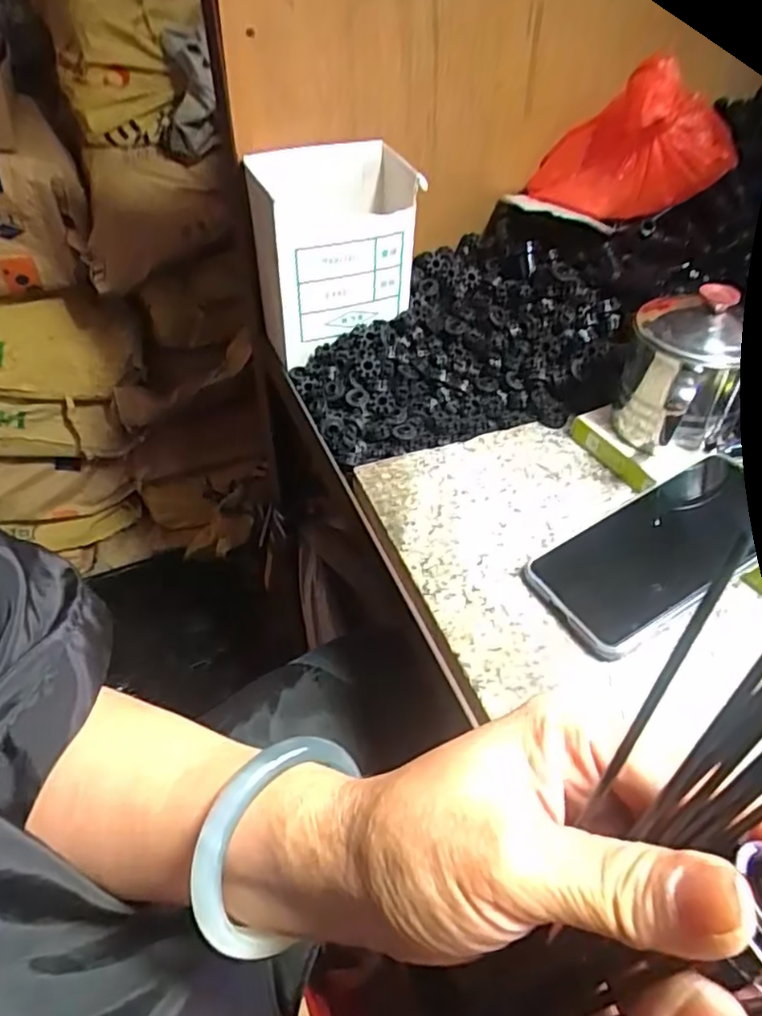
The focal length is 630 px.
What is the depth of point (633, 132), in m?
0.47
